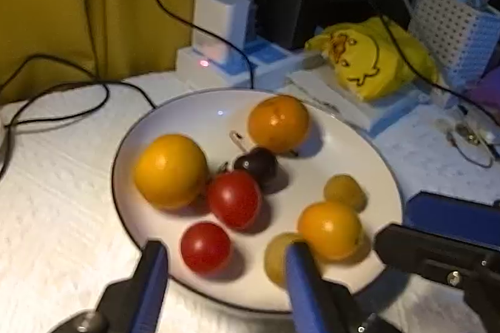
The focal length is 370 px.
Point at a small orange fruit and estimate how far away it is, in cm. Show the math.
Pixel: (278, 122)
Edge pixels: (254, 141), (304, 106)
Size in pixels = sqrt((304 - 254)**2 + (141 - 106)**2) = 61 px
Physical size ~ 4.2 cm
Depth = focal length * physical size / size in pixels = 370 * 4.2 / 61 = 25.5 cm
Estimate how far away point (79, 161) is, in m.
0.244
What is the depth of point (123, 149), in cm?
21.7
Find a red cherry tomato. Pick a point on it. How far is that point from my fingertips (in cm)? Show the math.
Where the fingertips would meet: at (222, 257), depth ~ 13.1 cm
Red cherry tomato: at (204, 245), depth ~ 17.6 cm
Ahead = object depth - fingertip depth = 17.6 - 13.1 = 4.5 cm
Right of the fingertips ~ -0.9 cm
Down from the fingertips ~ 0.6 cm
Straight-line distance = sqrt(ahead**2 + right**2 + down**2) = sqrt(4.5**2 + (-0.9)**2 + 0.6**2) = 4.6 cm
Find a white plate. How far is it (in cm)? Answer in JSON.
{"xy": [204, 117], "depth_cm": 26.5}
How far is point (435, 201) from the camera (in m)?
0.155
